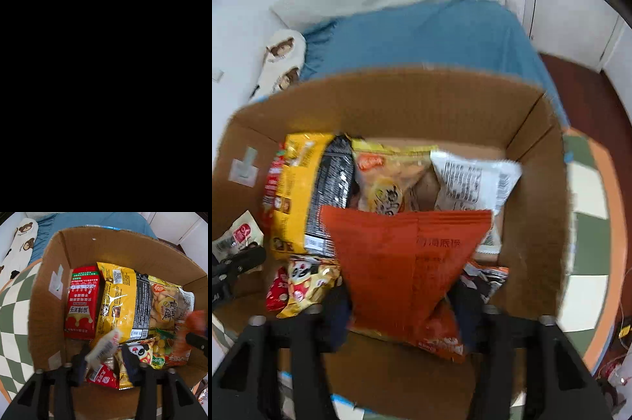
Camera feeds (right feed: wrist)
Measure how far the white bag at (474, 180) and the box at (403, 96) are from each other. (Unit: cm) 9.2 cm
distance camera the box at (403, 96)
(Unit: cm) 14.7 cm
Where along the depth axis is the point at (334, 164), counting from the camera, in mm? 187 mm
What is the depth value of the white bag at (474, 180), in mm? 162 mm
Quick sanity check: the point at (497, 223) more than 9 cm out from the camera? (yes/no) yes
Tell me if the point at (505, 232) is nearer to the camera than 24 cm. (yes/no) yes
